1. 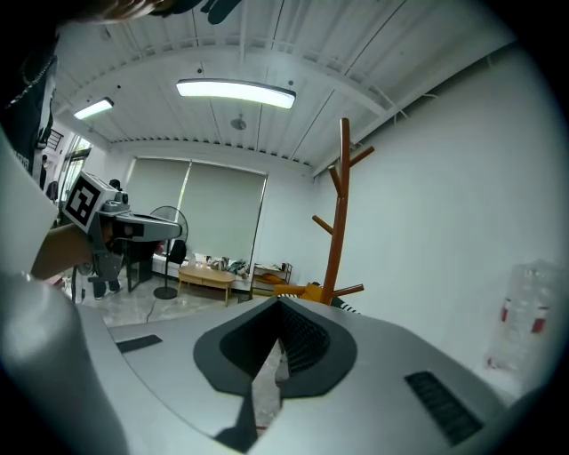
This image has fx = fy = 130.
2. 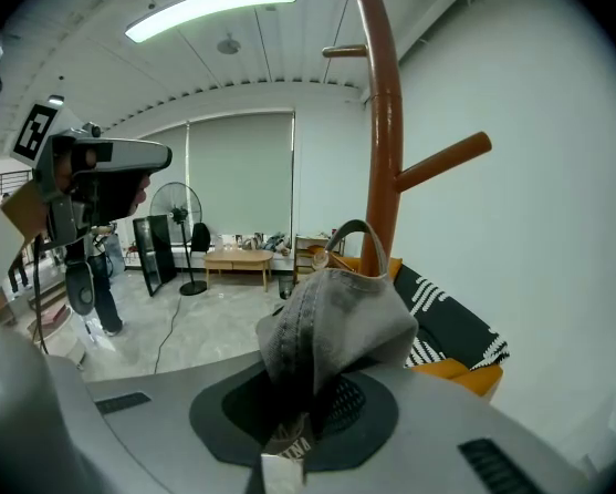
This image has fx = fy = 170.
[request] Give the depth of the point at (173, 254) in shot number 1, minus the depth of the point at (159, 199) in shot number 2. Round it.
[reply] 0.5 metres
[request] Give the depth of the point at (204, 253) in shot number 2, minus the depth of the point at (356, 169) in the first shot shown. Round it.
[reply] 0.8 metres
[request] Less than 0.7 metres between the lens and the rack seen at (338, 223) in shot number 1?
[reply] Yes
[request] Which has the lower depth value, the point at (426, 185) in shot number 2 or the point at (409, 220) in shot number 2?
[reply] The point at (426, 185) in shot number 2
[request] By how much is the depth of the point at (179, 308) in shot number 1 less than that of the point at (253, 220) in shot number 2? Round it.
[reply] 1.1 metres
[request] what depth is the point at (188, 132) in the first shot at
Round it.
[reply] 1.9 metres
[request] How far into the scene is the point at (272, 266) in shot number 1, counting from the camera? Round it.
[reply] 2.6 metres
